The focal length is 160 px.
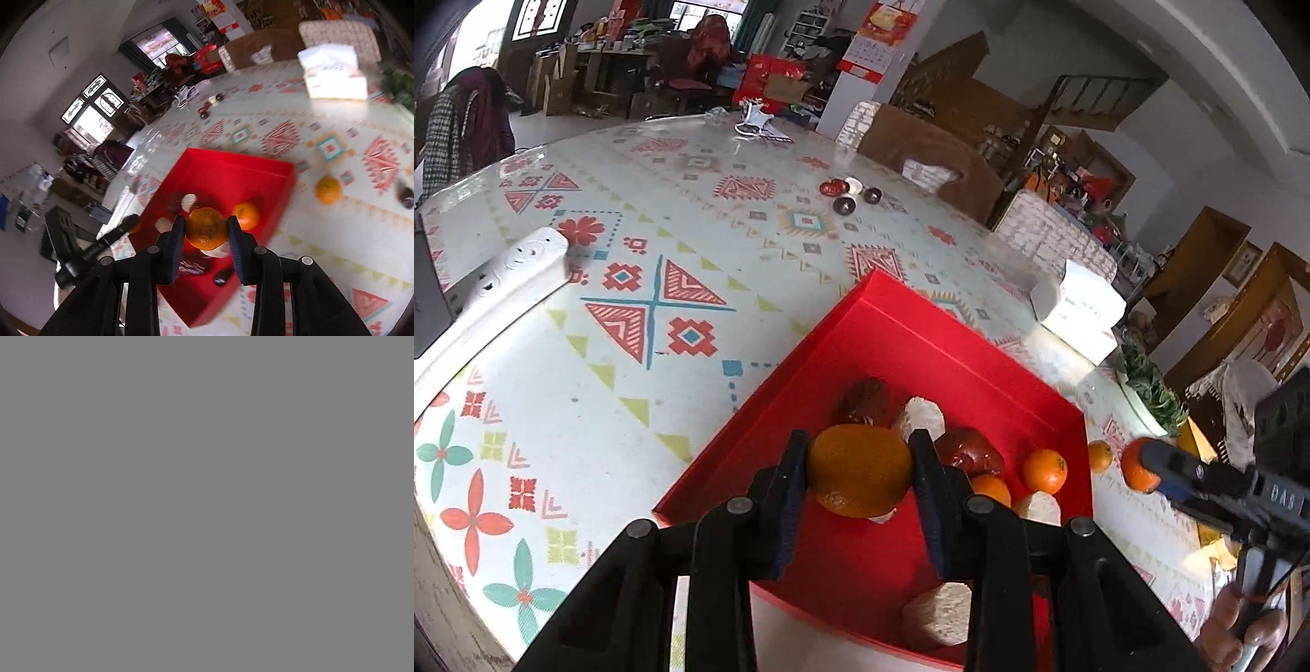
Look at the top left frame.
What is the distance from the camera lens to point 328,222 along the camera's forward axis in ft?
0.445

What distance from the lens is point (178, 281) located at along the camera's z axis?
0.200 metres

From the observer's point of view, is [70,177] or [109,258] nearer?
[109,258]

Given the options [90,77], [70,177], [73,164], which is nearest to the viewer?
[70,177]

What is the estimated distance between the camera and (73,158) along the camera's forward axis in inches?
104.78

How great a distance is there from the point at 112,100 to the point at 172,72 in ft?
8.028

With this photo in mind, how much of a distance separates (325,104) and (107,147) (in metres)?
1.363

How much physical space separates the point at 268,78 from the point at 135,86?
456.5 centimetres

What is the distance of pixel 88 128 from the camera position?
3.726 meters

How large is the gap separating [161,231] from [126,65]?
18.763ft

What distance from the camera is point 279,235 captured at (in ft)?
0.546

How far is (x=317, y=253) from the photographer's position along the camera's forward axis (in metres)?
0.126

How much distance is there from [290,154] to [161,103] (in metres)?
4.236

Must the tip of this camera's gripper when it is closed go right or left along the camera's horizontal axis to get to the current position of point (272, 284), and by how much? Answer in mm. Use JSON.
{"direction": "right", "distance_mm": 28}

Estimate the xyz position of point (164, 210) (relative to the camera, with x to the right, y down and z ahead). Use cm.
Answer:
(-8.3, 6.5, 31.6)

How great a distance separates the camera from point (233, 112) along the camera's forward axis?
38.6 cm

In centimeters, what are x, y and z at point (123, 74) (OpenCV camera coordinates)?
(-259.8, -339.3, 383.9)

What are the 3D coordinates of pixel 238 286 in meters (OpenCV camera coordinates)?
(0.041, 0.129, 0.154)

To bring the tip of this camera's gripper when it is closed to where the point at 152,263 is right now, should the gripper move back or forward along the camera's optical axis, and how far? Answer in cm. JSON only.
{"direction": "back", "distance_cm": 6.1}

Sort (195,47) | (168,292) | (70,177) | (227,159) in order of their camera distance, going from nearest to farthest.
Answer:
1. (168,292)
2. (227,159)
3. (70,177)
4. (195,47)

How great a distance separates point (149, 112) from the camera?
390.5 cm

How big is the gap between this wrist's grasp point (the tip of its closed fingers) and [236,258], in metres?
0.050

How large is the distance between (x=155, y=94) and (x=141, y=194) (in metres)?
4.039

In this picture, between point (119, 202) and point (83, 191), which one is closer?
point (119, 202)

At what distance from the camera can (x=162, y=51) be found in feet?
13.630

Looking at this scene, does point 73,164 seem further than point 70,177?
Yes

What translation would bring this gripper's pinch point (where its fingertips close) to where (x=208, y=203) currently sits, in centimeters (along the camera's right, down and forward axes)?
(0.6, 0.4, 12.8)
